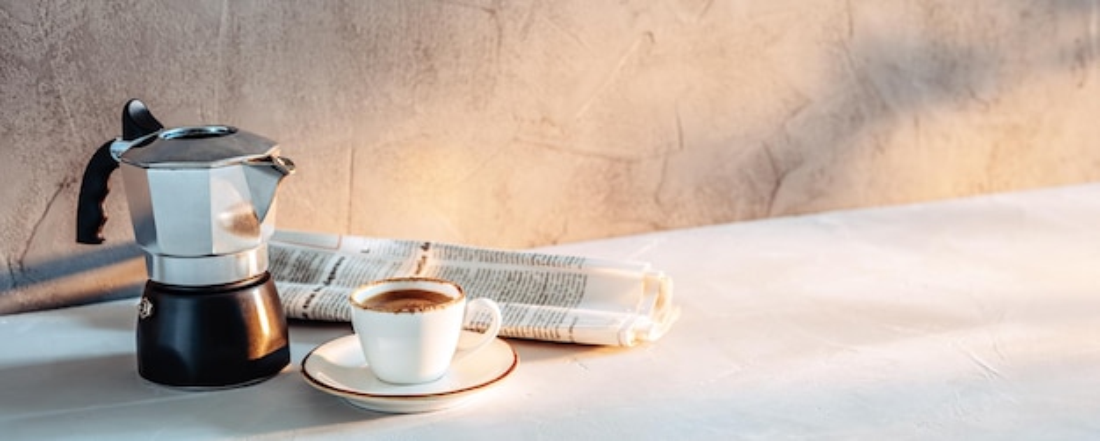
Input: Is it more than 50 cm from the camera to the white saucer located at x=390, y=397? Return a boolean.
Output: True
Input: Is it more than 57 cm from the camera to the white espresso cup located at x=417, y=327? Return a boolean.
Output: True
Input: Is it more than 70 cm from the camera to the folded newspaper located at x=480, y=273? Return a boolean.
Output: True
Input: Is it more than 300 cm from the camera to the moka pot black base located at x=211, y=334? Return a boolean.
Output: False
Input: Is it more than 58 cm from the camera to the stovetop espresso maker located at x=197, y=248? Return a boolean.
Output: True
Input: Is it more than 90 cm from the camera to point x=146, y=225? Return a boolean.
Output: True
